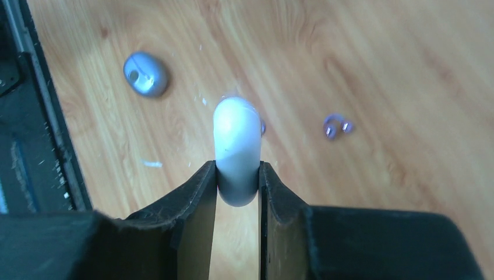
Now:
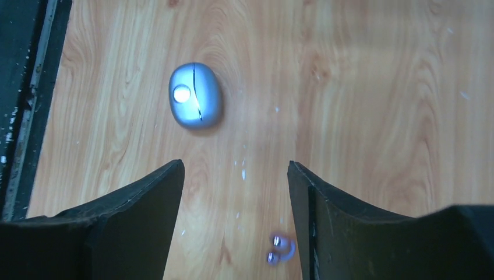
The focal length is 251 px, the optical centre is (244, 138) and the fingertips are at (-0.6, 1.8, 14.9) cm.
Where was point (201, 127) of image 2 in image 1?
[161, 90]
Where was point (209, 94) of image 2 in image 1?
[152, 67]
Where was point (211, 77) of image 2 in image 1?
[148, 57]
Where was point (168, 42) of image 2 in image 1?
[115, 59]
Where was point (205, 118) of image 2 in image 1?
[158, 82]
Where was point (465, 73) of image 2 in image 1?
out of view
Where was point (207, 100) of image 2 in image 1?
[153, 71]
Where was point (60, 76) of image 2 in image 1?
[69, 125]
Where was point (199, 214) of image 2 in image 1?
[192, 145]
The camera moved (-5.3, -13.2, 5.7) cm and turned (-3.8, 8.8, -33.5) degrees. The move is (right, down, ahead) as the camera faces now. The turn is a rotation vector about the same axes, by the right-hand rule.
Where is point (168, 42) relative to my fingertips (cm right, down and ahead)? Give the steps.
Same point in image 1: (115, 59)
Lens distortion: small
Corrected for the turn = (115, 59) rotated by (3.8, -8.8, 33.5) degrees = (139, -43)
Disparity in y = -43 - 42 = -85 px
Pixels from centre = -43 - 138 = -181 px
Depth = (focal length × move down - pixels from centre × move ahead) / disparity = (251 × (-13.2) - (-181) × 5.7) / (-85) = (-3313.2 - (-1031.7)) / (-85) = -2281.5 / (-85) = 26.8 cm
Right of the camera = (x - centre x) × depth / focal length = (168 - 244) × 26.8 / 251 = -8.1 cm
Down from the camera = (y - centre y) × depth / focal length = (42 - 138) × 26.8 / 251 = -10.3 cm
Offset = (right, down, depth) - fingertips = (-8.1, -10.3, 26.8) - (-0.6, 1.8, 14.9) = (-7.5, -12.1, 11.9) cm
If I closed now, would that point be between the fingertips? no
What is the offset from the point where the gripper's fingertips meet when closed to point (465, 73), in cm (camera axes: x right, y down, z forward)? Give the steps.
Same point in image 1: out of view, so can't triangulate
Depth ≈ 23.5 cm
Right of the camera ≈ 20.9 cm
Down from the camera ≈ -6.1 cm
Offset = (right, down, depth) - fingertips = (20.9, -6.1, 23.5) - (-0.6, 1.8, 14.9) = (21.5, -7.9, 8.6) cm
If I closed now, would that point be between the fingertips? no
